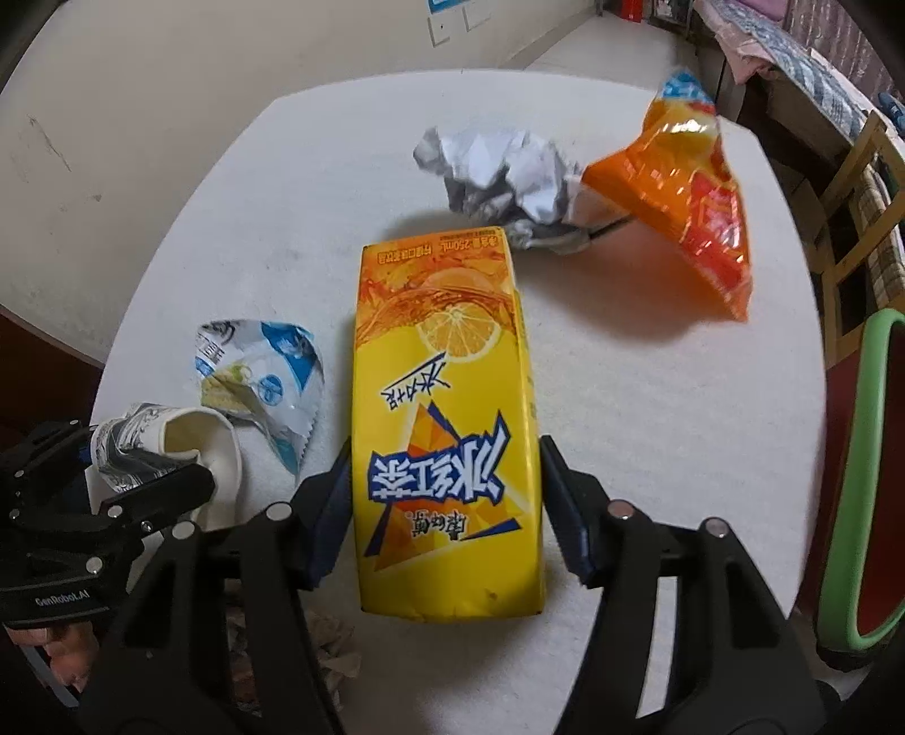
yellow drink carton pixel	441,367
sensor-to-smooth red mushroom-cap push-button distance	Not in the image.
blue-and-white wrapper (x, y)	265,362
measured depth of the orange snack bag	0.10 m.
